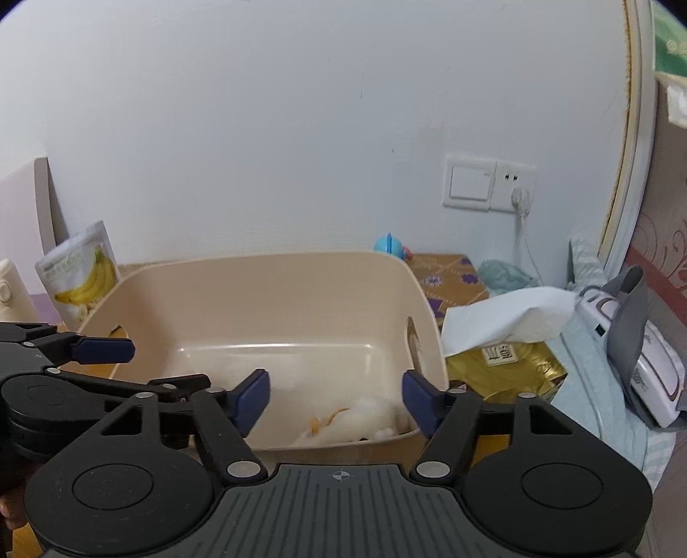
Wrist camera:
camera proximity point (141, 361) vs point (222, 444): point (222, 444)
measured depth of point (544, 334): 247 millimeters
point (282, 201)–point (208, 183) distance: 134 millimeters
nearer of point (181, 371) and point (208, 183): point (181, 371)
